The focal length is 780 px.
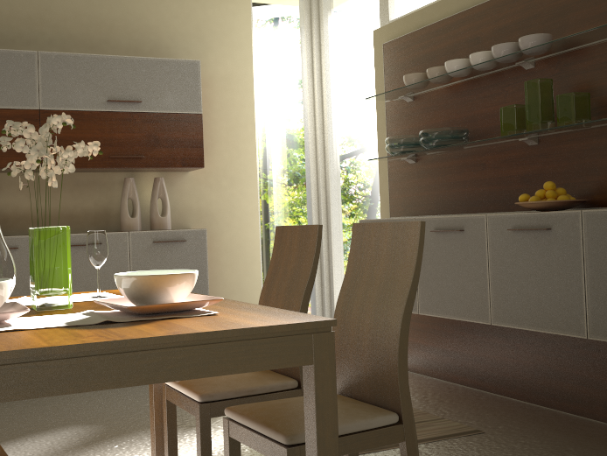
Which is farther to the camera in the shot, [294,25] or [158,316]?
[294,25]

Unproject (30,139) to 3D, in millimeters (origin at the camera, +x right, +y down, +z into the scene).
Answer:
(-823, -266, 2283)

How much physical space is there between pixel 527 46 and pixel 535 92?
0.79 feet

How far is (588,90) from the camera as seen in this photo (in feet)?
12.8

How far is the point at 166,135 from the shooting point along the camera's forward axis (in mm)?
5453

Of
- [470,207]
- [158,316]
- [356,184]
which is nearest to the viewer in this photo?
[158,316]

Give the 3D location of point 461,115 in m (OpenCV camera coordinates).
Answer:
(0.95, -0.67, 4.73)

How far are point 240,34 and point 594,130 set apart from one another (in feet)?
10.2

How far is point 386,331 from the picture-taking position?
7.57 feet

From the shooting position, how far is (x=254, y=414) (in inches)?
88.6

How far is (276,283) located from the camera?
2.98 meters

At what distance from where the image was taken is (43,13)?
5387 mm

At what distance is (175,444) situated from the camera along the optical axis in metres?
2.89

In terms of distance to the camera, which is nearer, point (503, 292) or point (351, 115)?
point (503, 292)

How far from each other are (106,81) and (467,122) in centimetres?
243

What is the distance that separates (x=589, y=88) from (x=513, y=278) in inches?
39.3

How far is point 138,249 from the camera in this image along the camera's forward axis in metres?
5.35

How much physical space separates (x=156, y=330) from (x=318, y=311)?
479 cm

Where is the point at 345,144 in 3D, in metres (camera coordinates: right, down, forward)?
(0.34, -0.67, 6.23)

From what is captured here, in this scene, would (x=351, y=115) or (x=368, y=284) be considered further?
(x=351, y=115)

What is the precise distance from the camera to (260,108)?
20.7 ft

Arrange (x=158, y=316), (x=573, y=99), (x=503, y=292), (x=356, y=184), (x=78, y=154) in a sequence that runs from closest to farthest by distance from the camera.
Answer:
(x=158, y=316) < (x=78, y=154) < (x=573, y=99) < (x=503, y=292) < (x=356, y=184)

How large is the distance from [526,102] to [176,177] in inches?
111
